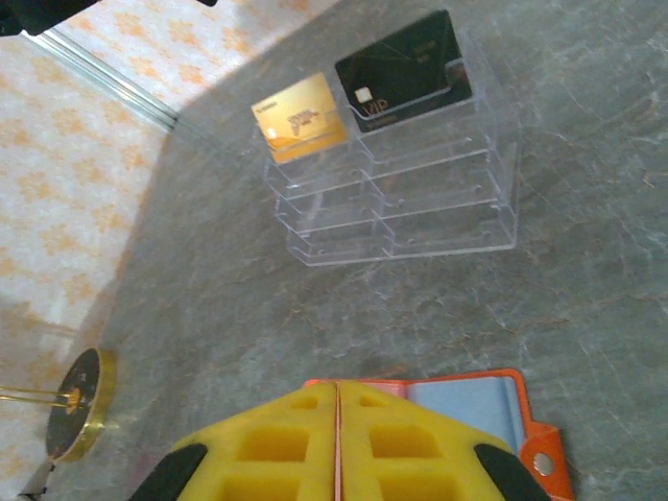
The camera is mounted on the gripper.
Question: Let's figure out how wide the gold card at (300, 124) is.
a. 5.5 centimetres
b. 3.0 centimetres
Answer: a

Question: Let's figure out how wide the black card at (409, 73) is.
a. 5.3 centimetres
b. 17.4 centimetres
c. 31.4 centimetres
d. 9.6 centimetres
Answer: a

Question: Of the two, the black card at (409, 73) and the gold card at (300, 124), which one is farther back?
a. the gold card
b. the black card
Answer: a

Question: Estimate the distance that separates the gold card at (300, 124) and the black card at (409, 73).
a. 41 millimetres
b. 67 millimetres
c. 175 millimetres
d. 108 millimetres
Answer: d

